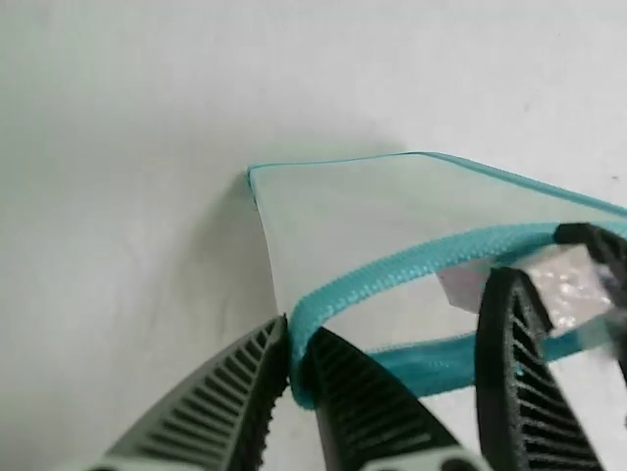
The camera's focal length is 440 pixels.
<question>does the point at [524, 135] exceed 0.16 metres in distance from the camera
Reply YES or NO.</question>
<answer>YES</answer>
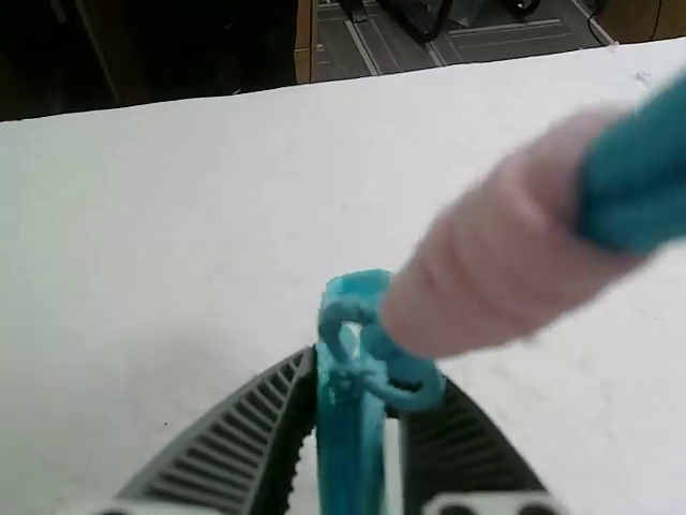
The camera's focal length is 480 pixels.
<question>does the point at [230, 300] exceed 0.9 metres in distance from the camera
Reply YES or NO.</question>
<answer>NO</answer>
